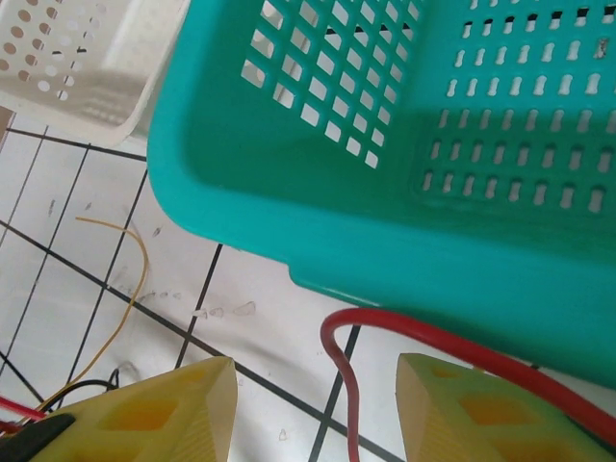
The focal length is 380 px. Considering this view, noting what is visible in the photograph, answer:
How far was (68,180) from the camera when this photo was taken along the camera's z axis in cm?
34.7

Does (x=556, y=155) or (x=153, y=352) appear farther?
(x=153, y=352)

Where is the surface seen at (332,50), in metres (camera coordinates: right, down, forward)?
(0.009, -0.068, 0.140)

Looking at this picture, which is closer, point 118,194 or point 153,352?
point 153,352

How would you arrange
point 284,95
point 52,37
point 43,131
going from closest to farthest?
point 284,95, point 52,37, point 43,131

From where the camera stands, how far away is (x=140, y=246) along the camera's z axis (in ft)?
0.889

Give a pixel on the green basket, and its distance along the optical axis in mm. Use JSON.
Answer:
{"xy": [290, 241], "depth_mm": 77}

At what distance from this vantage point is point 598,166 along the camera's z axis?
0.458ft

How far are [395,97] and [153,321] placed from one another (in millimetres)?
198

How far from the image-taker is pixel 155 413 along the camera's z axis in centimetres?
7.1

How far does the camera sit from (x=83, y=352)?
0.906 ft

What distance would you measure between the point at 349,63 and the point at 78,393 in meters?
0.281

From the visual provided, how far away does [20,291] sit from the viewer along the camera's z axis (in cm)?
34.5

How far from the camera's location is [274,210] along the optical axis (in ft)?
0.267

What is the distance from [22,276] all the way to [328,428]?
0.332m

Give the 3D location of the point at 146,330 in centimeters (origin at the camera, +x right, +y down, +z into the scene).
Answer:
(-10.5, 6.2, 24.7)

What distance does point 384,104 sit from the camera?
170 millimetres

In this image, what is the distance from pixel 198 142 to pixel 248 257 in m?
0.120
